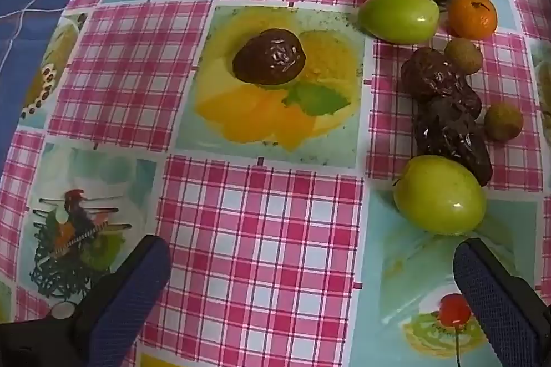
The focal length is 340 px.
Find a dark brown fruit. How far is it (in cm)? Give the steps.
Location: (271, 59)
Edge pixels: (235, 76), (300, 44)
Apparent size = sqrt((300 - 235)^2 + (76 - 44)^2) = 72 px
Actual size: about 4.4 cm
Depth = focal length * actual size / apparent size = 340 * 4.4 / 72 = 20.8 cm
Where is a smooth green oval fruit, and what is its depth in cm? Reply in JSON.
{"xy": [403, 16], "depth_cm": 19.4}
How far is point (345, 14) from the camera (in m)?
0.231
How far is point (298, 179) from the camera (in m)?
0.194
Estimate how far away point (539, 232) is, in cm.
17.5
